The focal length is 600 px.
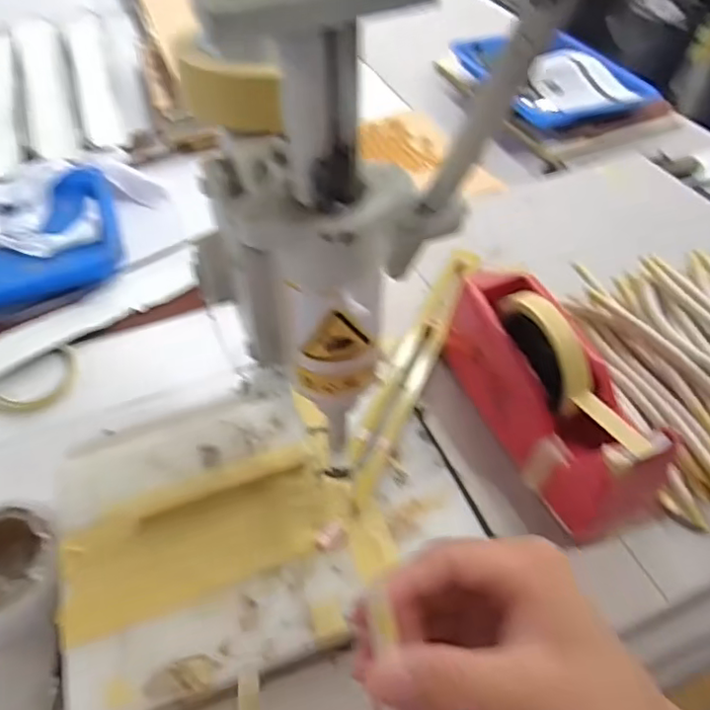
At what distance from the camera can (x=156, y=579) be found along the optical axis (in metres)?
0.443

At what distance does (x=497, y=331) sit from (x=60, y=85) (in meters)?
0.870

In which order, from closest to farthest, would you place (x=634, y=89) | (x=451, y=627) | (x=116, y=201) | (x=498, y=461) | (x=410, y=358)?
(x=451, y=627), (x=498, y=461), (x=410, y=358), (x=116, y=201), (x=634, y=89)

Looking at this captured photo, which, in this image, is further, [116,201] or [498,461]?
[116,201]

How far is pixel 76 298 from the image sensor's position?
0.667 meters

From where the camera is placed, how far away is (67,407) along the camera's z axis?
23.48 inches

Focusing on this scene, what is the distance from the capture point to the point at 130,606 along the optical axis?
1.415ft

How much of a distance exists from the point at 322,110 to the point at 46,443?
47.9 centimetres

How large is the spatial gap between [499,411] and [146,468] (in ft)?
0.932

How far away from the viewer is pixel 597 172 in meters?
0.764

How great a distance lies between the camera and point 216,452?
0.495 m

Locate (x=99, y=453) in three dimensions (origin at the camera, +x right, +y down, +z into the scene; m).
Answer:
(-0.213, 0.081, 0.495)

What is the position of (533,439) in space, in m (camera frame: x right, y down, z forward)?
(0.130, 0.061, 0.457)

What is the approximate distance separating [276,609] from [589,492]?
22.5 centimetres

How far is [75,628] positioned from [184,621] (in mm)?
76

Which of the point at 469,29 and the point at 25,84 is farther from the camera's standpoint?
the point at 469,29

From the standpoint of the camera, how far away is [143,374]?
24.40 inches

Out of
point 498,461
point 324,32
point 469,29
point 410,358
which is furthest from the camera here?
point 469,29

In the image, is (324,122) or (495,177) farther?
(495,177)

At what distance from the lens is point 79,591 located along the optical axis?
42.6 cm

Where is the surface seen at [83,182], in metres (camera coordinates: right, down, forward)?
(-0.352, -0.224, 0.745)

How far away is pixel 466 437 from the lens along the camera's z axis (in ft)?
1.652

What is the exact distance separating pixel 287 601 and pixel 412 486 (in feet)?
0.418
